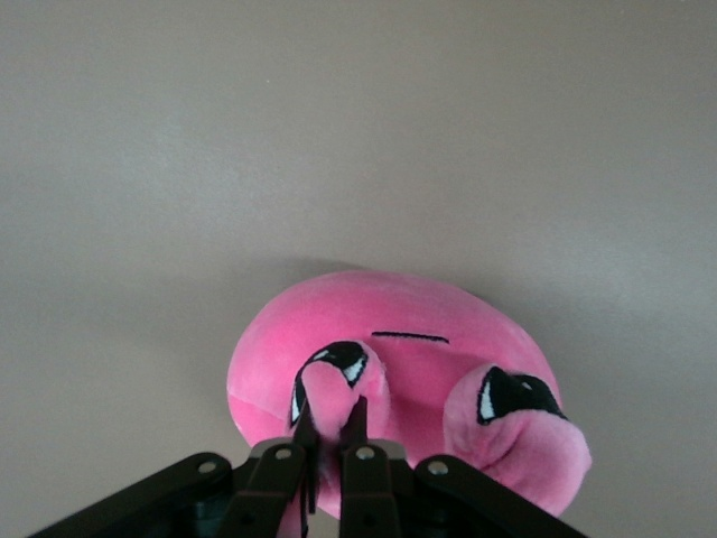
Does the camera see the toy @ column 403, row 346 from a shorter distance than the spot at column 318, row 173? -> yep
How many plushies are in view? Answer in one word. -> One
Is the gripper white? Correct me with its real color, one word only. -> Black
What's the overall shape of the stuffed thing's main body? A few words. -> Rounded, like a squashed ball
